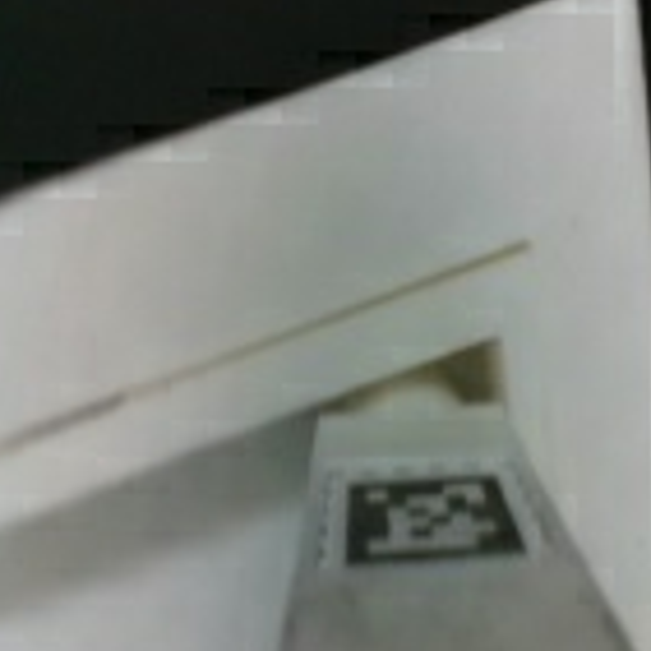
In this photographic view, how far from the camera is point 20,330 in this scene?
4.86 inches

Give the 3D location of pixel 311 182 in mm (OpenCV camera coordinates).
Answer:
(-2, -13, 118)

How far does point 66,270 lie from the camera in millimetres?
122

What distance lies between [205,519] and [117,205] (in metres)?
0.047

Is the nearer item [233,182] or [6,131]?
[233,182]

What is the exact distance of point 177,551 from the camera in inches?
6.03

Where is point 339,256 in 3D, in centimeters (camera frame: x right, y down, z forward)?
(0.2, -0.6, 11.9)

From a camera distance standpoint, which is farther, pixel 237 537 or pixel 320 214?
pixel 237 537

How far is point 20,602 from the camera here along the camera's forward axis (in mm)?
157

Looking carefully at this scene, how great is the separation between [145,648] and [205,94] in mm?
65

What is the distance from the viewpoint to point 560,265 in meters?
0.116

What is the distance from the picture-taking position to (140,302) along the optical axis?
12.1 centimetres

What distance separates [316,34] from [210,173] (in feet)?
0.118

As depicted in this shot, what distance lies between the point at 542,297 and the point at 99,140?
0.287 ft

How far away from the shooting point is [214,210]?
0.119m

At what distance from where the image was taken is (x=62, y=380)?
12.4cm

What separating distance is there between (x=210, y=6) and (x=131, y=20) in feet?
0.049

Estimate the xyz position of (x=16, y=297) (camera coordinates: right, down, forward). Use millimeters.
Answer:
(-49, -2, 123)

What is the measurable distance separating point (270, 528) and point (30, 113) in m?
0.065

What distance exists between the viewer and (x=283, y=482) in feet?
0.494

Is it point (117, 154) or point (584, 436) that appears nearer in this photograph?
point (584, 436)
